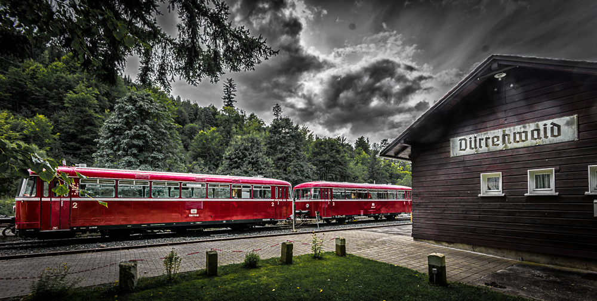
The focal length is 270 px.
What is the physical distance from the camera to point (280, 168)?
1300 inches

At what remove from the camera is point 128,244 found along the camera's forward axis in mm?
10602

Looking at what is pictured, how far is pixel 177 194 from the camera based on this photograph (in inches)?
508

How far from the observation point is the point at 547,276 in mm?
6152

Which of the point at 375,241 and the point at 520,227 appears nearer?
the point at 520,227

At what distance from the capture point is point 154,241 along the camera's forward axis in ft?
37.1

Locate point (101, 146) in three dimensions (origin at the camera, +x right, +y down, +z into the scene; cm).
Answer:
(-1525, -32, 2100)

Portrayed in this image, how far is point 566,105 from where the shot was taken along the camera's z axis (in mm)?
7023

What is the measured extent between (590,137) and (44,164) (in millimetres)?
10400

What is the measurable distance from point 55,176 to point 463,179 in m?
10.3

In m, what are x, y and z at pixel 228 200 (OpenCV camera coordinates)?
(-3.73, 2.69, 14.52)

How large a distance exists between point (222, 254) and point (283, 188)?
8.55 m

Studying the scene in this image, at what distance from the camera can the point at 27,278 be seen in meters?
6.16

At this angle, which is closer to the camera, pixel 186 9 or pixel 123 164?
pixel 186 9

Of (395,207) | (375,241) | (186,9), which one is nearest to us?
(186,9)

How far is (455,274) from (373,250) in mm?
3097

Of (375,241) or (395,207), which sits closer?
(375,241)

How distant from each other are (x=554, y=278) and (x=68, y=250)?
545 inches

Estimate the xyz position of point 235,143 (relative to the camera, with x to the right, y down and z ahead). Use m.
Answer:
(-6.68, -0.70, 28.72)

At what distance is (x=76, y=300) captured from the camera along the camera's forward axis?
14.8ft

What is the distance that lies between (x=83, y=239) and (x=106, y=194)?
2255mm

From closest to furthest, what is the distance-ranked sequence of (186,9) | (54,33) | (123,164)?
(54,33) < (186,9) < (123,164)

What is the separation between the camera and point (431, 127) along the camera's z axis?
1007 centimetres
